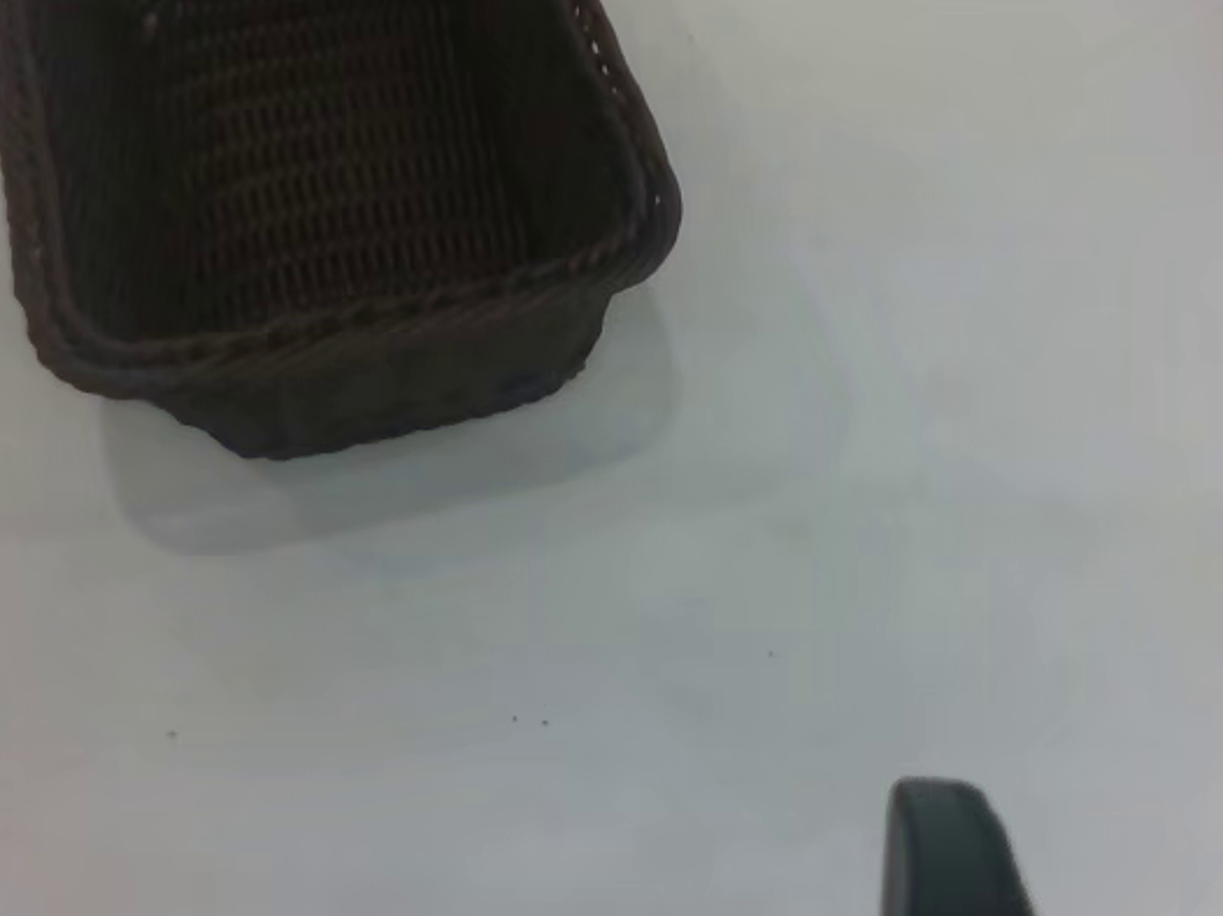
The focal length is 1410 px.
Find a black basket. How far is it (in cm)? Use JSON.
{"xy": [315, 191], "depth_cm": 54.8}
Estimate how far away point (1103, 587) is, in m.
0.488
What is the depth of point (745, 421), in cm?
51.8
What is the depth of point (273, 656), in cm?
46.4
